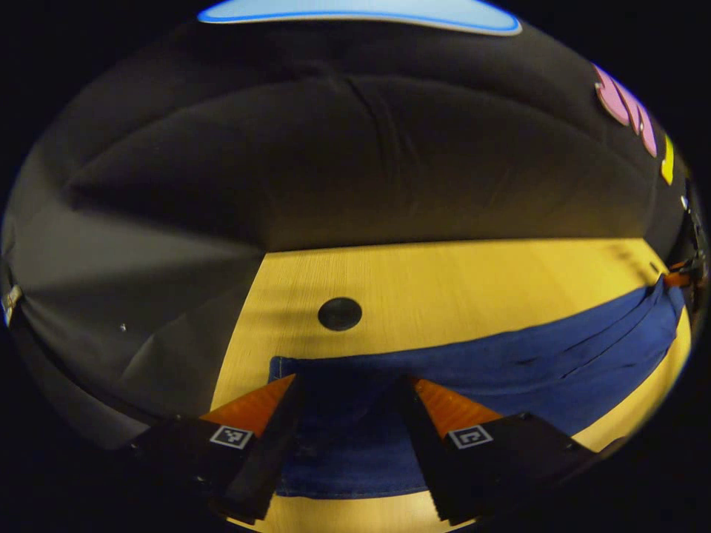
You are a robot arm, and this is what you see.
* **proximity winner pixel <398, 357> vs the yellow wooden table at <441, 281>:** Pixel <398, 357>.
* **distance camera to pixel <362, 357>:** 9.3 inches.
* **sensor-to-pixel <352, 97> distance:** 5.6 inches.
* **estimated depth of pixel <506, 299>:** 11.0 inches.
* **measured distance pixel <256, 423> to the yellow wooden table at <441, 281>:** 11.6 inches.
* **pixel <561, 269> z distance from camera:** 12.1 inches.
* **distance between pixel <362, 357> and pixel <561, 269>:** 15.0 inches.
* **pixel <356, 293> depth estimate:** 12.2 inches.
